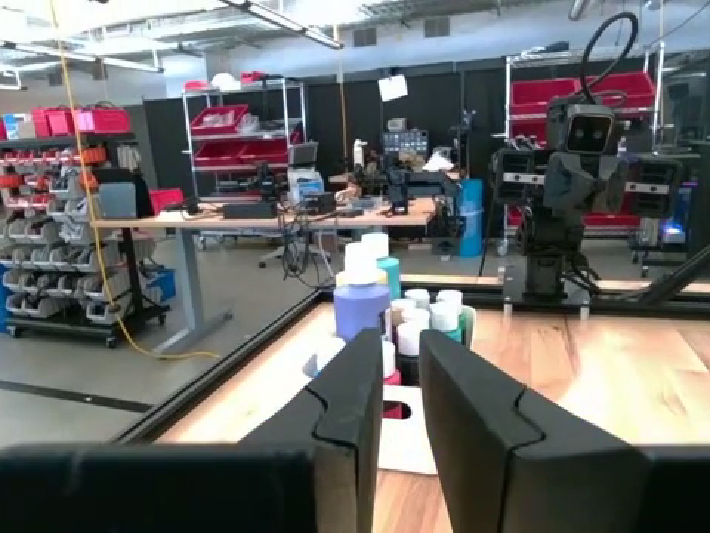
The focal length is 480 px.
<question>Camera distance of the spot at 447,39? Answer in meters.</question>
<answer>4.79 metres</answer>
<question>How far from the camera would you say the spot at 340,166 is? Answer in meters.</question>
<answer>4.92 metres</answer>
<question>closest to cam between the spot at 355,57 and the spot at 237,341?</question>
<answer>the spot at 237,341</answer>
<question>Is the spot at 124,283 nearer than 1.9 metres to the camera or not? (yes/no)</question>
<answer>no</answer>
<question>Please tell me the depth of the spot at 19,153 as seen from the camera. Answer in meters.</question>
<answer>2.86 metres</answer>
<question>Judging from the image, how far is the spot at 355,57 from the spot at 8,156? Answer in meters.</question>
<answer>3.37 metres</answer>
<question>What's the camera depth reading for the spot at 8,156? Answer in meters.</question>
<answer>2.88 metres</answer>
